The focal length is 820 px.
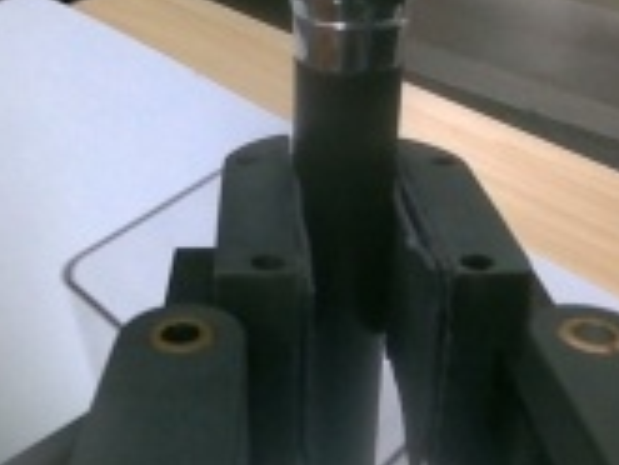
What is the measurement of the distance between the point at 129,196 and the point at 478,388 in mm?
320

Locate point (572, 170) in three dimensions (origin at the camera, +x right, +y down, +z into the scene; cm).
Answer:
(13.2, -3.2, 41.9)

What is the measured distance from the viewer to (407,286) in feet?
0.279

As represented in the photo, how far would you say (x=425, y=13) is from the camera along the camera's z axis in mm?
1744

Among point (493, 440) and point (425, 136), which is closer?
point (493, 440)

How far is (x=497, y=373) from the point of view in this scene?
0.252ft

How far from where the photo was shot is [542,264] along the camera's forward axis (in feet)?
1.111

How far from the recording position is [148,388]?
0.200 feet

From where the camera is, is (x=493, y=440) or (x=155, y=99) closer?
(x=493, y=440)

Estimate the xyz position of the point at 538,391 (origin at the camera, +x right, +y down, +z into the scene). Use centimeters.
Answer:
(1.8, 1.3, 6.8)

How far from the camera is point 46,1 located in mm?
544

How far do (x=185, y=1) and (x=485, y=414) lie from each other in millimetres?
552

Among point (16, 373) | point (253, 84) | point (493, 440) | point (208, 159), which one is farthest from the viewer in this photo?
point (253, 84)

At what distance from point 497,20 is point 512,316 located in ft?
5.448

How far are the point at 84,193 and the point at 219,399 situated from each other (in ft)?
1.111

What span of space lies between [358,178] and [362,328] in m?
0.020

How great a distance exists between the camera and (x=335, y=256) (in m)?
0.089

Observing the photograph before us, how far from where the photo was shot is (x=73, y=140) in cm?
41.7

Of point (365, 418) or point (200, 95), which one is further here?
point (200, 95)

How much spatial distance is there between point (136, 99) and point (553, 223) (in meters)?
0.227

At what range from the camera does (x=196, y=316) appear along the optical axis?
70 millimetres

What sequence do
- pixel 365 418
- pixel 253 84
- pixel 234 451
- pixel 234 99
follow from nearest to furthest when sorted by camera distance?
pixel 234 451 → pixel 365 418 → pixel 234 99 → pixel 253 84

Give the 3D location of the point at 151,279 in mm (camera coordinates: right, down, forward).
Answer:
(-41, 12, 213)
